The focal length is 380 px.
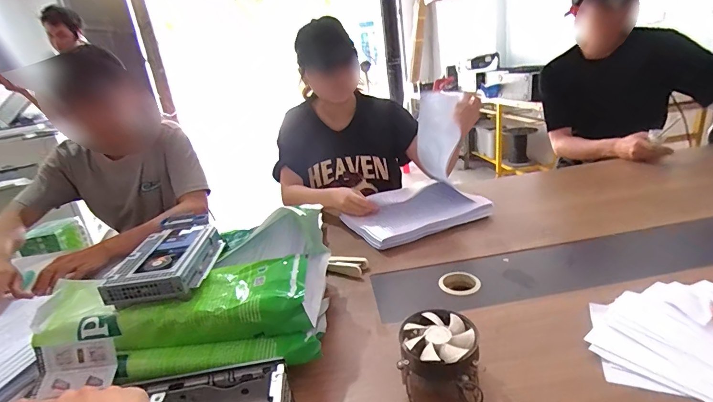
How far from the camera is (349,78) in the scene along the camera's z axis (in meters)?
1.095

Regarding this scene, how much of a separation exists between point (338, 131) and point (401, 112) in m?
0.216

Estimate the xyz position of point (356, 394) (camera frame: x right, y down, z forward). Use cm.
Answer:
(0.0, 24.2, 47.2)

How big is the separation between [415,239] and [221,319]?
0.456 m

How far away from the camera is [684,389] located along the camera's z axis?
0.416 m

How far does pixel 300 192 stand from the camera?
1067 millimetres

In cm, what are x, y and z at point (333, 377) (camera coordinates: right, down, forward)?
(-3.0, 23.4, 49.9)

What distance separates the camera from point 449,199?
92.6cm

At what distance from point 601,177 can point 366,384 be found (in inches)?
39.49

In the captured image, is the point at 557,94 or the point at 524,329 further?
the point at 557,94

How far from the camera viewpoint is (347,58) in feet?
3.446

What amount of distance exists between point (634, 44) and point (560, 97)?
0.960 ft

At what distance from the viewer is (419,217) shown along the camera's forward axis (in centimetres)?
87.1

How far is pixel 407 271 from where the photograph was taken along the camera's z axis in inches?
28.14

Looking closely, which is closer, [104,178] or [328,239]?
[328,239]

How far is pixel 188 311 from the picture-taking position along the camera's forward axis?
505 mm

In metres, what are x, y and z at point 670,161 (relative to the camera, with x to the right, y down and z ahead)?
(0.974, -0.124, 1.164)

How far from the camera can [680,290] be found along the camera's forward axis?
559mm

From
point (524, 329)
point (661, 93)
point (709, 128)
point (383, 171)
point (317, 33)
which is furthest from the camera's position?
point (709, 128)

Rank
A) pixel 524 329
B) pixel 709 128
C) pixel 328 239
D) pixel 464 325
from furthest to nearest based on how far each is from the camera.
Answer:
pixel 709 128, pixel 328 239, pixel 524 329, pixel 464 325

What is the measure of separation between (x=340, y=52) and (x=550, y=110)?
1074 millimetres

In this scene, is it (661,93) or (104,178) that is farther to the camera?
(661,93)

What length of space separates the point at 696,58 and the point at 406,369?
5.170ft
